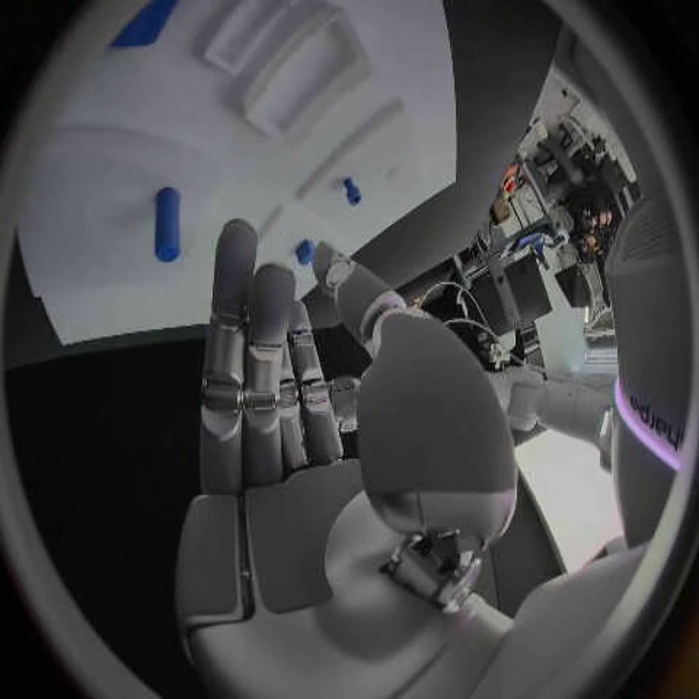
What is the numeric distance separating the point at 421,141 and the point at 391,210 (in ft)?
0.316

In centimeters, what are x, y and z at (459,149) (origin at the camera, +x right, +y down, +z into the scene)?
(13.6, -18.8, 16.2)

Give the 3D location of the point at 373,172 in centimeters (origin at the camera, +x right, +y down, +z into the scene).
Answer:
(2.9, -13.7, 16.0)

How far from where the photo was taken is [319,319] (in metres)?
0.597

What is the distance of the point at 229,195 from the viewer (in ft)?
0.391

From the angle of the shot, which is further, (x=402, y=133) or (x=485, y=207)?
(x=485, y=207)

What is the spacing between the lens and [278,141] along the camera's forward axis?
0.102m

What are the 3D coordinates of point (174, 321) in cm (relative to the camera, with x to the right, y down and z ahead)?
(-23.9, -3.1, 21.3)

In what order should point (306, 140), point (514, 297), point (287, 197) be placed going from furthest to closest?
point (514, 297)
point (287, 197)
point (306, 140)

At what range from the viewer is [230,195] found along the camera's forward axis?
0.392 feet

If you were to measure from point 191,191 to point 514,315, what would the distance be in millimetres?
1315

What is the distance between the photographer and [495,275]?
91.8cm

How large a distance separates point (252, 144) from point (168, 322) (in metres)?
0.229

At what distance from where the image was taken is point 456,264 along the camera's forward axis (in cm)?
105.1

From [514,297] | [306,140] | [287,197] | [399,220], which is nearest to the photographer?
[306,140]

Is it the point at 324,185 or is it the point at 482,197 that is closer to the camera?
the point at 324,185

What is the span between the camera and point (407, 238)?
0.341 metres

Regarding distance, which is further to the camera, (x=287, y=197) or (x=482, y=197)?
(x=482, y=197)

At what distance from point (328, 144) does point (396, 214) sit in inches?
6.34

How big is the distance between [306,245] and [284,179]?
0.249 feet

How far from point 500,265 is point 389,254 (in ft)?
3.239

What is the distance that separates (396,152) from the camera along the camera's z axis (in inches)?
5.71

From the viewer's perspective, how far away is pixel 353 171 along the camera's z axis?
15.0 cm
